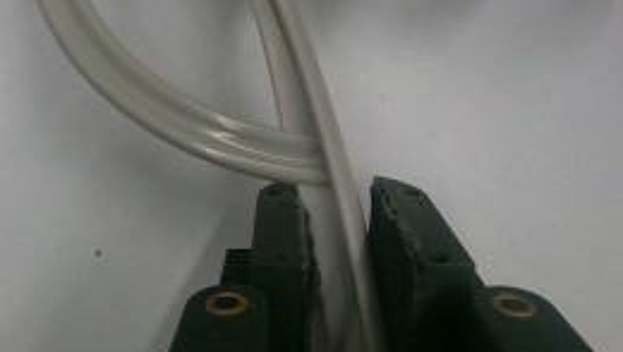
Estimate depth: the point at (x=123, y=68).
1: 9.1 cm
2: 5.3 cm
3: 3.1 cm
1: 9.1 cm
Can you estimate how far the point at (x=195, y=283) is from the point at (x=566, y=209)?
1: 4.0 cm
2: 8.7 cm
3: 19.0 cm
2: 8.7 cm
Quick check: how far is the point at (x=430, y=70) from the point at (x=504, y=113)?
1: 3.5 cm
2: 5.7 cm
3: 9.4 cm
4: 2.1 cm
4: 2.1 cm
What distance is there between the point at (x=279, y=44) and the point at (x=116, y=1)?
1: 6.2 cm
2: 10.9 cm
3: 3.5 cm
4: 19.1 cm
1: 6.2 cm
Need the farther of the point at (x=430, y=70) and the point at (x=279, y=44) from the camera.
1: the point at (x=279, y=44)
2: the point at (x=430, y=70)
2: the point at (x=430, y=70)
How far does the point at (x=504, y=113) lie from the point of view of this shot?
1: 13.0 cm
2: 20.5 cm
1: 13.0 cm
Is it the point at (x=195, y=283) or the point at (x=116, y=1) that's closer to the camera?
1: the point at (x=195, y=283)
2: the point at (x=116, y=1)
1: the point at (x=195, y=283)
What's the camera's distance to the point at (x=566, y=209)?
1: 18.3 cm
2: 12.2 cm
2: 12.2 cm
